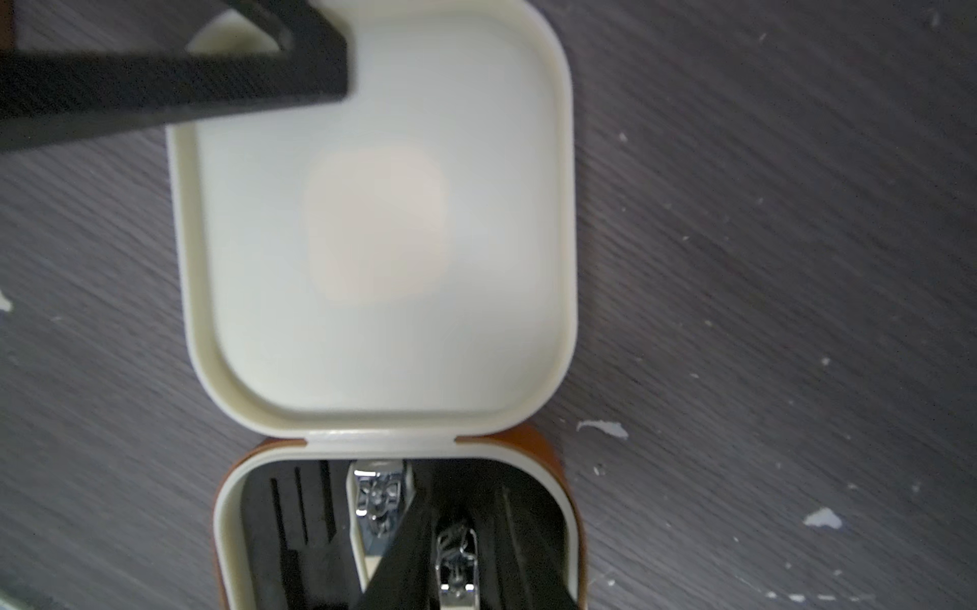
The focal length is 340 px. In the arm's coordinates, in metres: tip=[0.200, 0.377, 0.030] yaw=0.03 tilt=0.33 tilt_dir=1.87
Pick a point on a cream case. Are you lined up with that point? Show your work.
Cream case: at (378, 248)
Where the gripper would land: (483, 465)
Gap right in the picture ≈ -0.028 m
Gap up in the picture ≈ 0.064 m
Picture right, in the arm's axes = (cos(yaw), sin(yaw)) = (cos(0.03), sin(0.03)) = (1.000, 0.030)
Picture up, in the arm's axes = (-sin(yaw), cos(yaw)) = (-0.030, 1.000)
Move = gap right × picture right + gap up × picture up = -0.028 × (1.000, 0.030) + 0.064 × (-0.030, 1.000) = (-0.030, 0.063) m
Target = tip + move = (0.200, 0.377) + (-0.030, 0.063) = (0.170, 0.440) m
Distance to move = √((-0.030)² + 0.063²) = 0.070 m
Lined up (within 0.02 m)? 0.070 ≥ 0.02, so no
